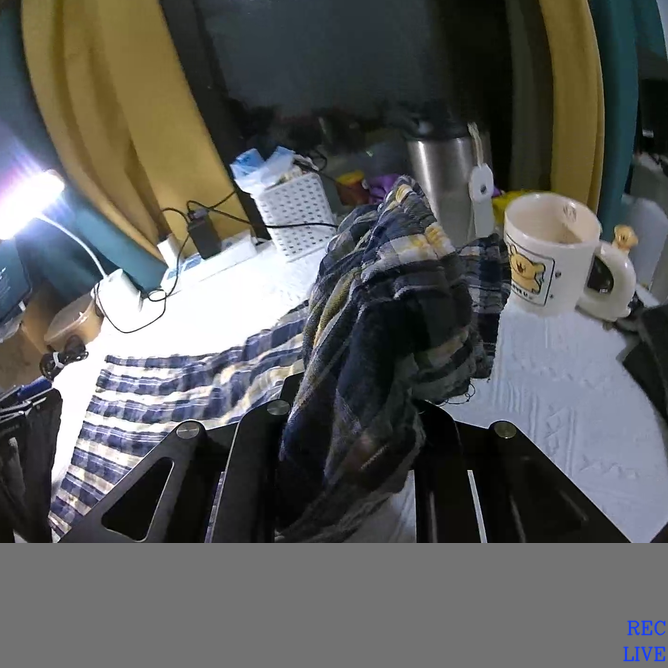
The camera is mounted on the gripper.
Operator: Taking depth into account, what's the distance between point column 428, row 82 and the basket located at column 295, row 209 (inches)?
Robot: 14.1 inches
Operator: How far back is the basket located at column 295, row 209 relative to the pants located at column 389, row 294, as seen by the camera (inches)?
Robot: 12.4 inches
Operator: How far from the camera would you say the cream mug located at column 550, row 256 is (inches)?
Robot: 7.2 inches
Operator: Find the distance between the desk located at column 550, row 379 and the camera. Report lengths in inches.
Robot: 6.7 inches
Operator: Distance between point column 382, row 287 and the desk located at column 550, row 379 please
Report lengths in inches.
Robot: 7.8 inches
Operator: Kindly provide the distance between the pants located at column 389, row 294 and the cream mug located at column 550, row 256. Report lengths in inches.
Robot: 7.6 inches
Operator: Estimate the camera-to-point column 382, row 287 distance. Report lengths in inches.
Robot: 2.8 inches
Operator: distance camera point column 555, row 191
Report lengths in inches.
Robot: 18.2 inches
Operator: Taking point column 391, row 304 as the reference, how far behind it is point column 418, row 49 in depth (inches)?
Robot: 13.4 inches
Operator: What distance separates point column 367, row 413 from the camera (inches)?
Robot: 2.4 inches
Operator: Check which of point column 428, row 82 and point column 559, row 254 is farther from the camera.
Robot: point column 428, row 82
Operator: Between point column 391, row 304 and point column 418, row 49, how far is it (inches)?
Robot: 22.0 inches
